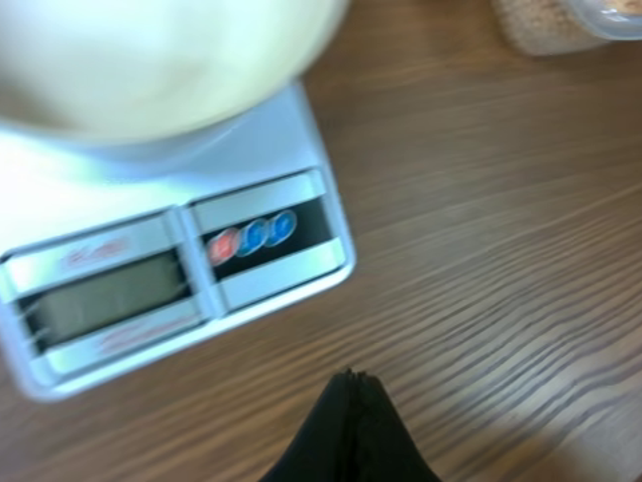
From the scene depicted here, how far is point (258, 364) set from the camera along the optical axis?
22.5 cm

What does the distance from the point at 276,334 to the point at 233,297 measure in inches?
1.37

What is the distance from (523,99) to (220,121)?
0.257m

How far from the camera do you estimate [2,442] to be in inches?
7.45

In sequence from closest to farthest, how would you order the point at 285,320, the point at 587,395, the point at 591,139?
the point at 285,320 → the point at 587,395 → the point at 591,139

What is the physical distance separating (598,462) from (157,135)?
13.89 inches

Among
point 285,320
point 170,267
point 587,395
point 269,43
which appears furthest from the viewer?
point 587,395

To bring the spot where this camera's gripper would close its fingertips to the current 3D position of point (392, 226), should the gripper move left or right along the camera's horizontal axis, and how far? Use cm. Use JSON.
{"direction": "right", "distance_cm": 3.5}

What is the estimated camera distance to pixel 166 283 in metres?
0.198

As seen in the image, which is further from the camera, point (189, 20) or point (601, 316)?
point (601, 316)

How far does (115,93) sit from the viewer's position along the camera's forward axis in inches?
7.25

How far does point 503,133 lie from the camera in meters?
0.294

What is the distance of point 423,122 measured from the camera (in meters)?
0.273

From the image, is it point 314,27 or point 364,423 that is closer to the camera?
point 364,423

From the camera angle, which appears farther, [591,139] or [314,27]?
[591,139]

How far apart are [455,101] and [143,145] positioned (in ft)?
0.727

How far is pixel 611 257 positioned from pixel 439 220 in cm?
16.1

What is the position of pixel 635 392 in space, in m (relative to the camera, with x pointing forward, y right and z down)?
(0.311, 0.243, 0.118)

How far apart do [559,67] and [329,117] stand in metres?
0.202

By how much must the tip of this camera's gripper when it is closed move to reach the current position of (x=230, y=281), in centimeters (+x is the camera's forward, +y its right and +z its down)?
(11.4, -5.0, -1.5)

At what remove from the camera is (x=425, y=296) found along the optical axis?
0.854 ft

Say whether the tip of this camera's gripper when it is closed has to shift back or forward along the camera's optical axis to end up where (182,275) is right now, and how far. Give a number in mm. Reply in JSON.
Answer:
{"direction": "forward", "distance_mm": 106}

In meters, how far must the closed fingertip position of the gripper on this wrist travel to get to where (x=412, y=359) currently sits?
0.169

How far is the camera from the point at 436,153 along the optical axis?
0.274 meters

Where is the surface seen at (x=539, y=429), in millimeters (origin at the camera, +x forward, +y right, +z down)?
(278, 147, 127)

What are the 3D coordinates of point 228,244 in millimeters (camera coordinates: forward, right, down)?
(208, -43, 2)

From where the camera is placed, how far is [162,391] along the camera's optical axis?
0.210 m
